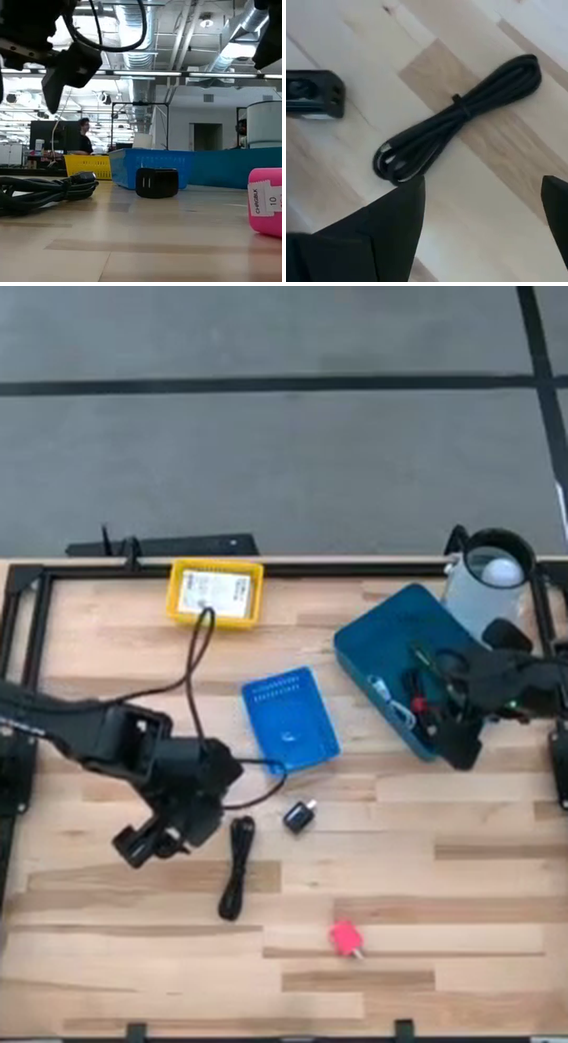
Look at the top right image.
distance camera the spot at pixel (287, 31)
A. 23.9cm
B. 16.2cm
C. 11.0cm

A

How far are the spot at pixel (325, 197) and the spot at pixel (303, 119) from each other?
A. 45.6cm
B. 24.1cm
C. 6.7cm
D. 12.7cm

C

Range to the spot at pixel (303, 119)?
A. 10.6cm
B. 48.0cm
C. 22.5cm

C

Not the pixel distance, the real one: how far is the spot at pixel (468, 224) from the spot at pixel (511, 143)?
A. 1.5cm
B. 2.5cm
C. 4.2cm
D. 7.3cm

D

